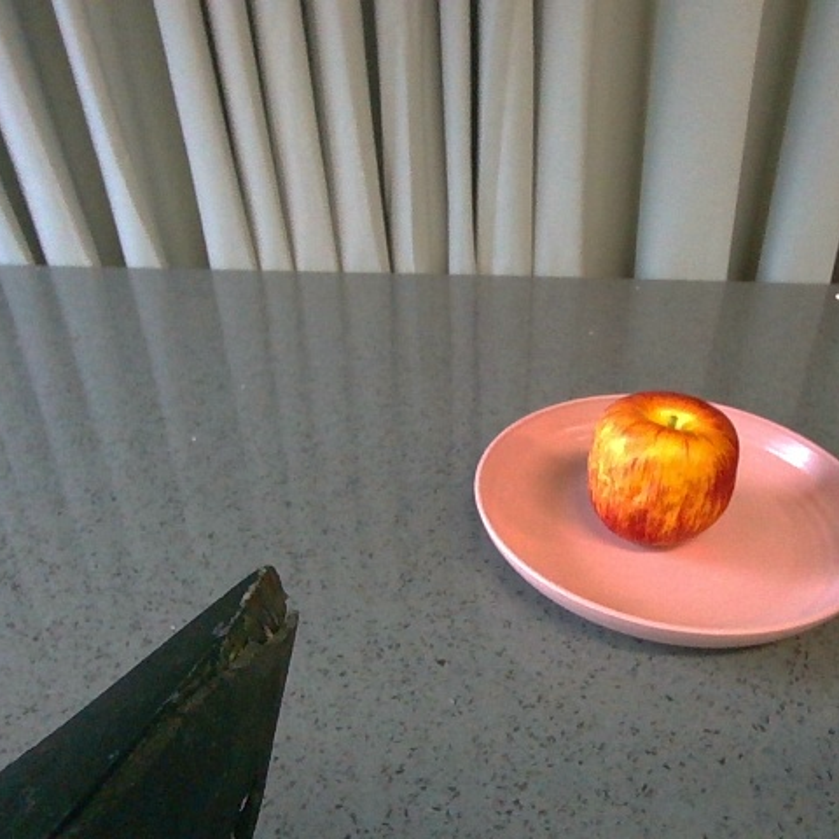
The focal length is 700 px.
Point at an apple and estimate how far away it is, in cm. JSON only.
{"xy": [665, 467], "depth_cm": 30.4}
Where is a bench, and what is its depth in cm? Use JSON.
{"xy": [207, 437], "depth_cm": 43.6}
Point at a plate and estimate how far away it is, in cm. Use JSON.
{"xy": [783, 560], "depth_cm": 33.0}
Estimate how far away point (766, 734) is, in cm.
25.5
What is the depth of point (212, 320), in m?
0.61
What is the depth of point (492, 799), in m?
0.23
